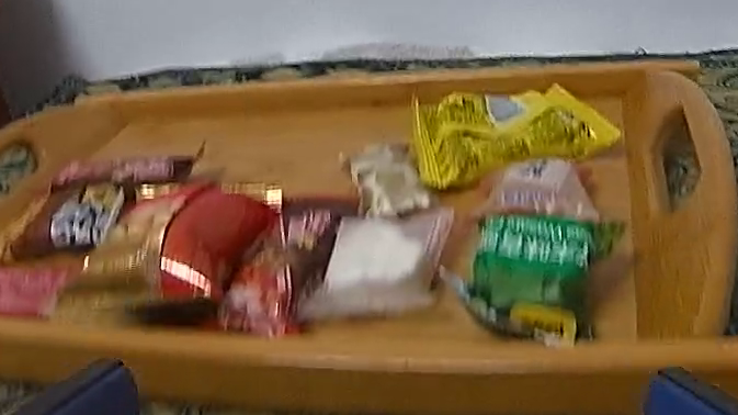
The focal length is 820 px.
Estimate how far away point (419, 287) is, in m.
0.262
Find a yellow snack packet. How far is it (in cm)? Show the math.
Position in the image: (461, 137)
Opposite edges: (413, 148), (602, 116)
Apparent size = √((602 - 413)² + (148 - 116)²) = 192 px
True size ≈ 8.7 cm
Distance = focal length × true size / apparent size = 820 × 8.7 / 192 = 37.2 cm
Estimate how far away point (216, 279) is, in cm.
26.0
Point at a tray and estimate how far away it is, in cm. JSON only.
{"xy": [291, 132], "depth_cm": 43.8}
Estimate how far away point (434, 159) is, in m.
0.353
